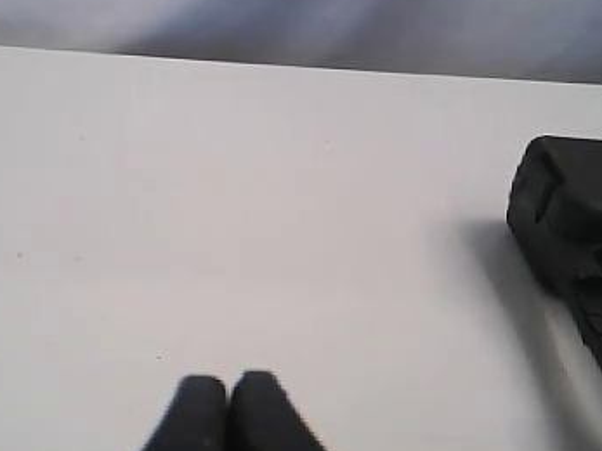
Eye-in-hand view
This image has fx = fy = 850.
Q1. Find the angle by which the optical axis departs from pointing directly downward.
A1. 57°.

